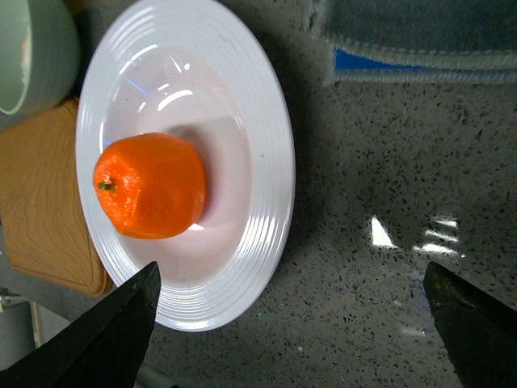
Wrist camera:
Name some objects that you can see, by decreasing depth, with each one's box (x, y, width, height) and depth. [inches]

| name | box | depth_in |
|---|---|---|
| brown wooden board | [0, 99, 111, 196] | 15.5 |
| light green cup | [0, 0, 80, 115] | 10.6 |
| white plate | [76, 0, 219, 331] | 8.3 |

